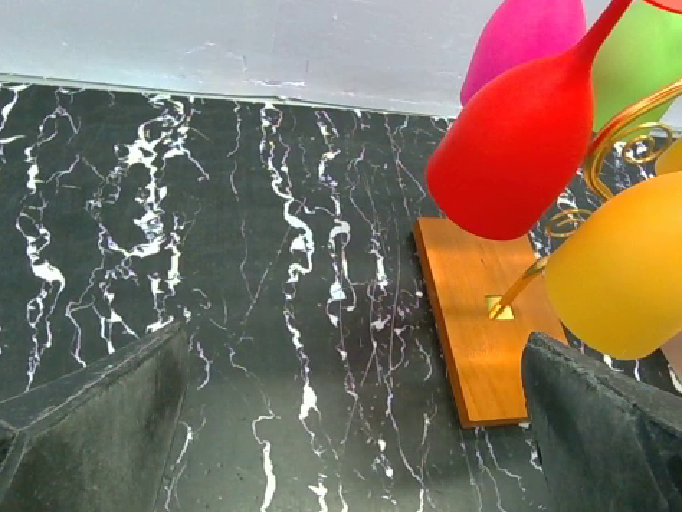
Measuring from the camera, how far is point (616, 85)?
0.420m

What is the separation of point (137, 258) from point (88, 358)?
0.326 feet

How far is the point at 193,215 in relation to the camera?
21.10 inches

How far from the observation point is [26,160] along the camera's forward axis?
0.532 metres

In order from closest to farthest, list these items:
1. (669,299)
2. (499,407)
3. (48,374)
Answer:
(669,299) < (48,374) < (499,407)

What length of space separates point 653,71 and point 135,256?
0.438m

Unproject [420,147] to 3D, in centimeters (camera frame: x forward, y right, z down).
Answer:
(66.0, 9.4, -12.6)

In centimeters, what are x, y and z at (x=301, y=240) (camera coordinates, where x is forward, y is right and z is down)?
(54.4, -3.7, -1.4)

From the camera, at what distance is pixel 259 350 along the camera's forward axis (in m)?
0.469

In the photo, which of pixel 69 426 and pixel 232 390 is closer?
pixel 69 426

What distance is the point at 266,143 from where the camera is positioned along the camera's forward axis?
611 millimetres

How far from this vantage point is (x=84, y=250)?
48.9 cm

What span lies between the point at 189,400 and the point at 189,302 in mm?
87

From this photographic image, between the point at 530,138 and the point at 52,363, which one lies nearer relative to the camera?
the point at 530,138

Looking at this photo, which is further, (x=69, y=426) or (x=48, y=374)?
(x=48, y=374)

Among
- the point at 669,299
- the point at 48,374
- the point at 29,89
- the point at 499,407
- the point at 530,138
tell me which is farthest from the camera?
the point at 29,89

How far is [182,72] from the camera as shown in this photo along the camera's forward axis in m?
0.631

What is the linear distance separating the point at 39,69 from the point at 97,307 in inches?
11.71

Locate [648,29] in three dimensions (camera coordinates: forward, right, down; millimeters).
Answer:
(400, 221, -163)

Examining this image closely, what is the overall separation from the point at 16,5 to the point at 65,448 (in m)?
0.606

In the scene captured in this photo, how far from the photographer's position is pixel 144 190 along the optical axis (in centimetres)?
54.0

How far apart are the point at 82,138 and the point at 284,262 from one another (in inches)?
9.32

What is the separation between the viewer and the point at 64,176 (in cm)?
53.1
